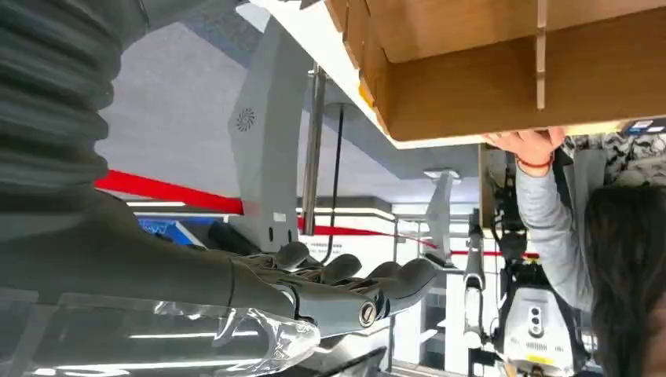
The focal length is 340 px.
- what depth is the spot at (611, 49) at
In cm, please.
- Maybe 19.1 cm.
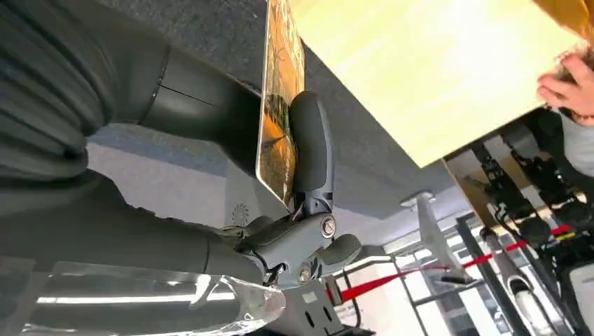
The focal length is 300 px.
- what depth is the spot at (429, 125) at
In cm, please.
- Maybe 45.0 cm.
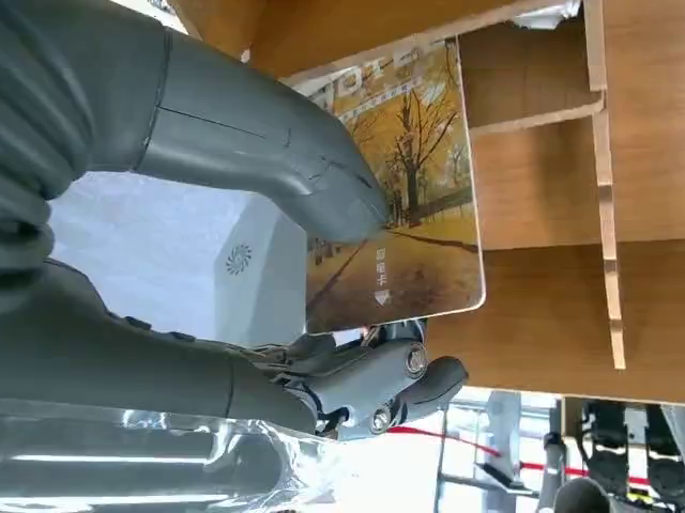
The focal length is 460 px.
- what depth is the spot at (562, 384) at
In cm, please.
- Maybe 17.1 cm.
